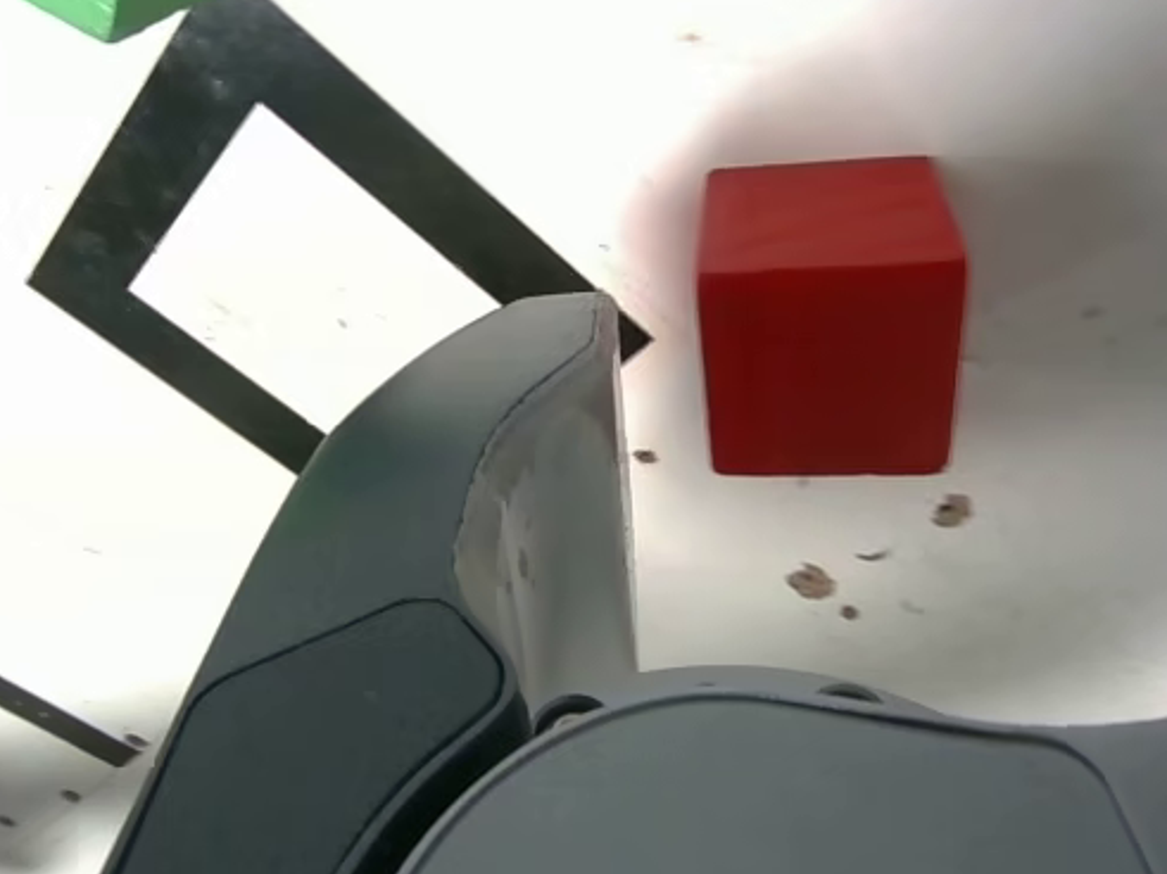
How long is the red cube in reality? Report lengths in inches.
Around 2.2 in
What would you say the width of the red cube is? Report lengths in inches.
Around 1.5 in
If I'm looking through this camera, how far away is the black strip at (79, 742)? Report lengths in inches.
Around 13.2 in
